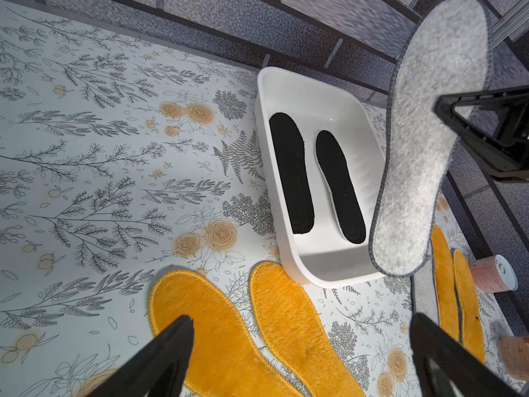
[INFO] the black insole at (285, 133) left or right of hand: left
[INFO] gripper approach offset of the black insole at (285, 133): 0.36 metres
